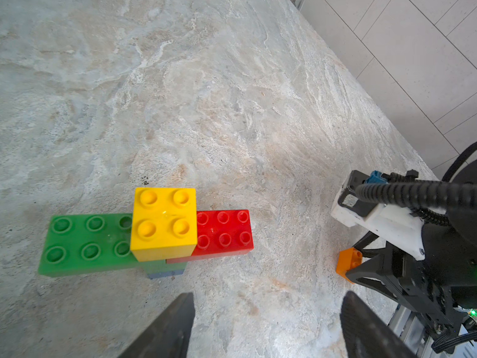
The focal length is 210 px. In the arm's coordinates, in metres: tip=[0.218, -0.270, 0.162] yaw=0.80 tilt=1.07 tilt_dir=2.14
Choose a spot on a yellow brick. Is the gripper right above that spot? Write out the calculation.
Yellow brick: pixel (164, 222)
Spot straight below the gripper: (212, 310)
Gap right in the picture ≈ -0.050 m
Gap up in the picture ≈ 0.033 m
Picture right, in the arm's axes = (cos(yaw), sin(yaw)) = (cos(0.80), sin(0.80)) = (0.697, 0.717)
Picture up, in the arm's axes = (-sin(yaw), cos(yaw)) = (-0.717, 0.697)
Move = gap right × picture right + gap up × picture up = -0.050 × (0.697, 0.717) + 0.033 × (-0.717, 0.697) = (-0.059, -0.013) m
Goal = tip + move = (0.218, -0.270) + (-0.059, -0.013) = (0.159, -0.283) m
Length of the move = √((-0.059)² + (-0.013)²) = 0.060 m
Lined up (within 0.02 m)? 0.060 ≥ 0.02, so no
